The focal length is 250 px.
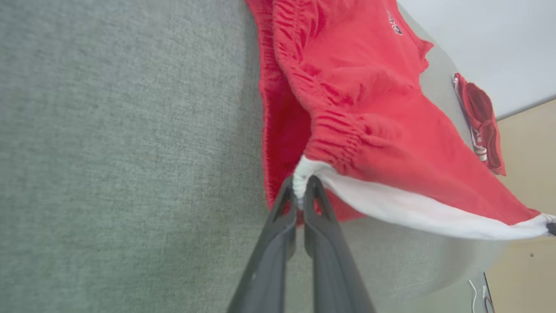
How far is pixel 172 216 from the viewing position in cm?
12.6

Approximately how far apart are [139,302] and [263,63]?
0.153m

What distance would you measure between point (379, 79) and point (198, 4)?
136 mm

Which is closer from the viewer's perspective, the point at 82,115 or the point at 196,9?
the point at 82,115

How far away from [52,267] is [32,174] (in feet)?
0.124

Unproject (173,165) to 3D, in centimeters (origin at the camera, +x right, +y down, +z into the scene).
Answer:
(-5.4, 0.5, 13.2)

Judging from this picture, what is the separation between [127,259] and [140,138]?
57mm

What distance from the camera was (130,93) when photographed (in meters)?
0.129

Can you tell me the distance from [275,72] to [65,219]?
0.446 ft

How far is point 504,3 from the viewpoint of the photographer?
24.69 inches

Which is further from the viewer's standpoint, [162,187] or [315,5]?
[315,5]

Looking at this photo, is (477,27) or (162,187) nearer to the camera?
(162,187)

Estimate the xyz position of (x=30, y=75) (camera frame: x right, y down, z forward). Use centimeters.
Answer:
(-10.3, -3.4, 10.8)

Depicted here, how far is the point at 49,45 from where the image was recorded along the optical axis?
115 mm

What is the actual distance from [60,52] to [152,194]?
7.4cm

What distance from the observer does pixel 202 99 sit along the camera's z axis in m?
0.150

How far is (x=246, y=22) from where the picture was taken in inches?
7.38

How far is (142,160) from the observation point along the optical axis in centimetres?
12.4

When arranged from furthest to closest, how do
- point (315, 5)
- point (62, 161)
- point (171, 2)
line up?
point (315, 5) > point (171, 2) > point (62, 161)

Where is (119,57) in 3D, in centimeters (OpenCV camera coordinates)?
(-7.8, -4.9, 13.0)

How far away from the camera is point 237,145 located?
0.156m

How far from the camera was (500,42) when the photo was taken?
0.738 meters

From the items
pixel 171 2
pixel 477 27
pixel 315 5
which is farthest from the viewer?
pixel 477 27
